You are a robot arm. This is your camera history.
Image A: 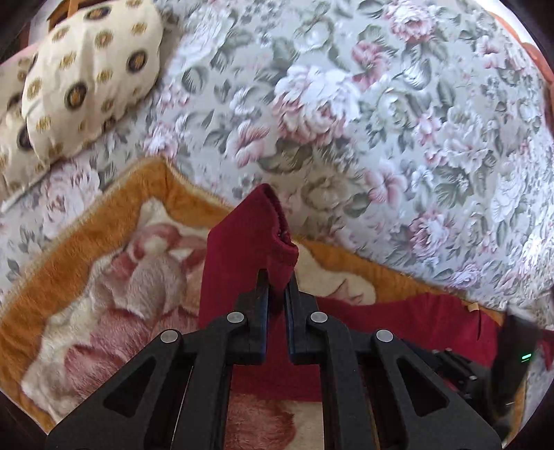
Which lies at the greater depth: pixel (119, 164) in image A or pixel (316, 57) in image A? Probably pixel (119, 164) in image A.
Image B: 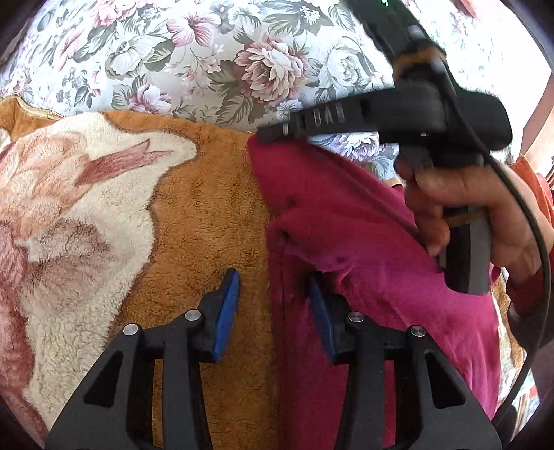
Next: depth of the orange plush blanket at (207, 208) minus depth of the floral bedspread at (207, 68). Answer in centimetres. My estimate is -3.4 cm.
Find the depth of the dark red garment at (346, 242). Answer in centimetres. The camera is 11.5 cm from the dark red garment at (346, 242).
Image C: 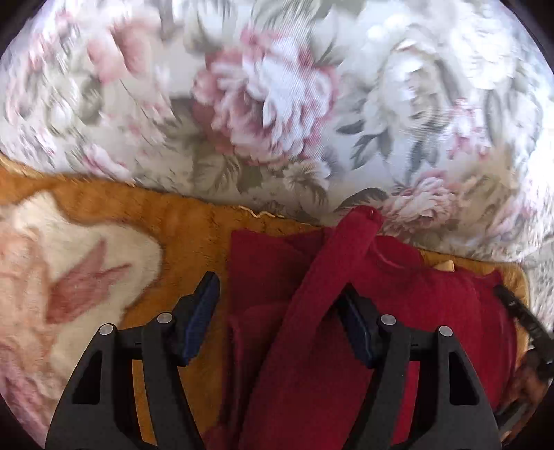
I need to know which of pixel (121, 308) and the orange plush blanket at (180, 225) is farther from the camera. The orange plush blanket at (180, 225) is the more distant one.
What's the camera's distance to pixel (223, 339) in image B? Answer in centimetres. It's 7.4 cm away.
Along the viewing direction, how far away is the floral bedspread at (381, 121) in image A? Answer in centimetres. The depth is 23.9 cm.
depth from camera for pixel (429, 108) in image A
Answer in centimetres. Around 21.2 cm.
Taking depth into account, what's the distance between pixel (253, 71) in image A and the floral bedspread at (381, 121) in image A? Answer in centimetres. Looks like 19.1 cm.
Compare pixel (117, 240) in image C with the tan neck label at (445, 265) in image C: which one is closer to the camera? Pixel (117, 240) in image C, it seems.
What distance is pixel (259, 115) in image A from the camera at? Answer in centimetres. Its depth is about 26.5 cm.
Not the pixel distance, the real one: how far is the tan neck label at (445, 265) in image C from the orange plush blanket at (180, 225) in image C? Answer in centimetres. I'd say 25.2 cm.
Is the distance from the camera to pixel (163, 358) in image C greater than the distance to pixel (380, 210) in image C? no
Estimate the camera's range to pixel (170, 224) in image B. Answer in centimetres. Maybe 12.7 cm.
